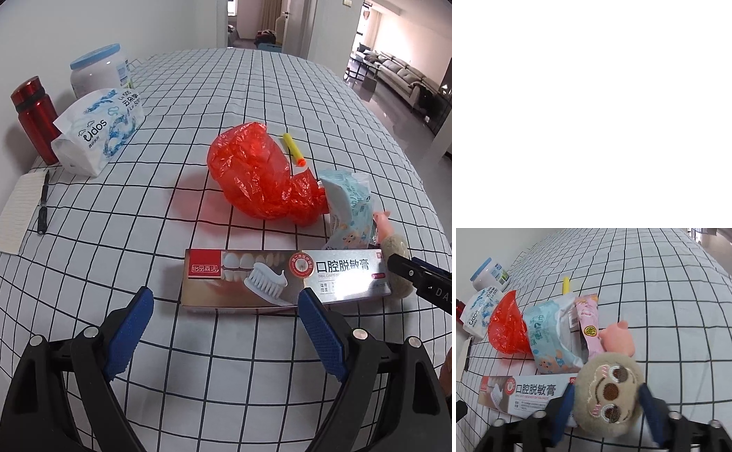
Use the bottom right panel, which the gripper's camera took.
For this image, is the red bag at 507,327 less than 100 millimetres away from the camera? Answer: no
Camera-to-blue wrapper at 549,334 range? Answer in a sentence. Answer: The z-distance from the camera to the blue wrapper at 549,334 is 143 millimetres.
what depth is the spot at 688,249 at
Answer in a sentence. Answer: The spot at 688,249 appears at a camera distance of 233 millimetres.
